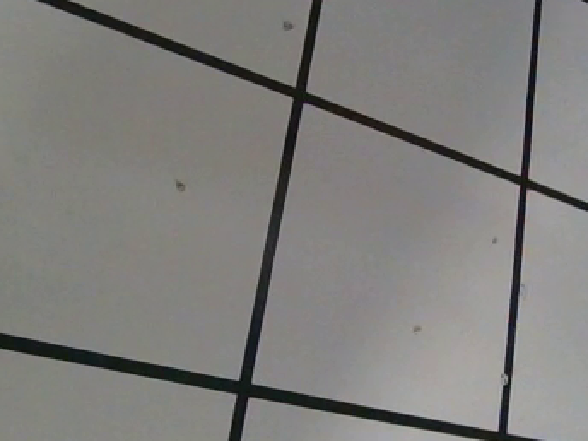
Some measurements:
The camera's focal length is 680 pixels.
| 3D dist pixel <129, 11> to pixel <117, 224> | 6.8 cm. |
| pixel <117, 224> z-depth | 19.9 cm. |
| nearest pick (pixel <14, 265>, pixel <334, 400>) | Pixel <14, 265>. |
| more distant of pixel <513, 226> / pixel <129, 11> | Pixel <513, 226>. |
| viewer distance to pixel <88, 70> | 20.6 cm. |
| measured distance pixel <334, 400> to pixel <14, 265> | 10.3 cm. |
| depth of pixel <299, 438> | 20.6 cm. |
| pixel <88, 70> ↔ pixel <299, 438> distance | 12.8 cm. |
